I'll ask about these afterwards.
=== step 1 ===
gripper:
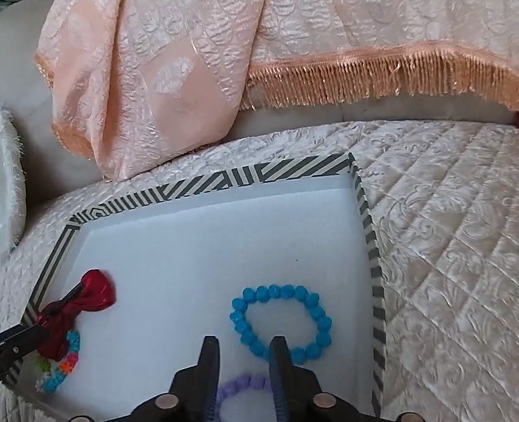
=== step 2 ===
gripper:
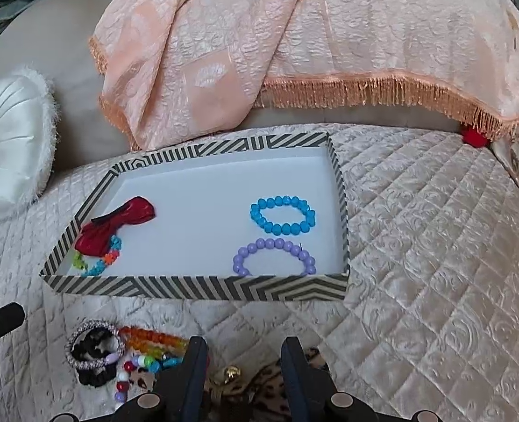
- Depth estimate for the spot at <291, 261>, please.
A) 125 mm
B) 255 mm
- B) 255 mm
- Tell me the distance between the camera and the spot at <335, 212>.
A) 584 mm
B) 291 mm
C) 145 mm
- B) 291 mm
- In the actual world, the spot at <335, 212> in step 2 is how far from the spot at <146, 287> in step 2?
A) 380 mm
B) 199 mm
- B) 199 mm
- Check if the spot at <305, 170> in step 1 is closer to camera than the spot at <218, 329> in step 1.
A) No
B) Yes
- A) No
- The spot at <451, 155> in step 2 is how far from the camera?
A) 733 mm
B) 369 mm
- B) 369 mm
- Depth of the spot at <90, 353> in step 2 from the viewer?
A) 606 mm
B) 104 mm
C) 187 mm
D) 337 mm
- C) 187 mm
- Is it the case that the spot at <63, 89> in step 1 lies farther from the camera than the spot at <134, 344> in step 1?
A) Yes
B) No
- A) Yes
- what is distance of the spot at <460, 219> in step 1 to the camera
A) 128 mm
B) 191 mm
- B) 191 mm
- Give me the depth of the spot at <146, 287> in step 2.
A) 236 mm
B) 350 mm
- A) 236 mm
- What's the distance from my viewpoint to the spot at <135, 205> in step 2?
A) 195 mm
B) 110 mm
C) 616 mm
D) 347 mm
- D) 347 mm
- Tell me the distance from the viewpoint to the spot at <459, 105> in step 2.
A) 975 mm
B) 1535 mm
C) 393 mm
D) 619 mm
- C) 393 mm
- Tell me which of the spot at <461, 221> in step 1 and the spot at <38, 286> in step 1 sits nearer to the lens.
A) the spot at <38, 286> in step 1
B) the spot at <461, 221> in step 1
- B) the spot at <461, 221> in step 1
